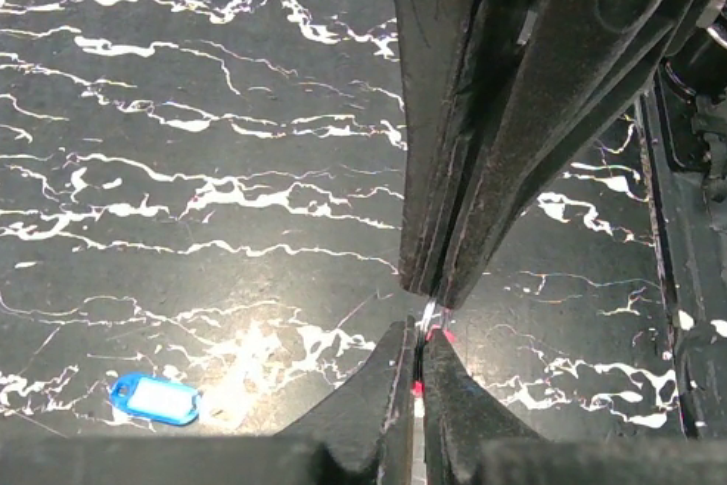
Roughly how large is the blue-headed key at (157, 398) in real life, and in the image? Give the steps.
True span ~ 4.9 cm
Edge pixels: (109, 388), (197, 407)
Span in the image = sqrt((197 - 109)**2 + (407 - 388)**2) = 90 px
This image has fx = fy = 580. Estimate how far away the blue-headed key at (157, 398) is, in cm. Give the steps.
Distance from the camera = focal length * true span / span in the image = 580 * 4.9 / 90 = 31.6 cm
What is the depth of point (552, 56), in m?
0.094
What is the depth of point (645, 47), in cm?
11.5
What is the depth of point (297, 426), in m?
0.084
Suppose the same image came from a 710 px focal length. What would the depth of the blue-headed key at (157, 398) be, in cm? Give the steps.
Distance from the camera = focal length * true span / span in the image = 710 * 4.9 / 90 = 38.7 cm
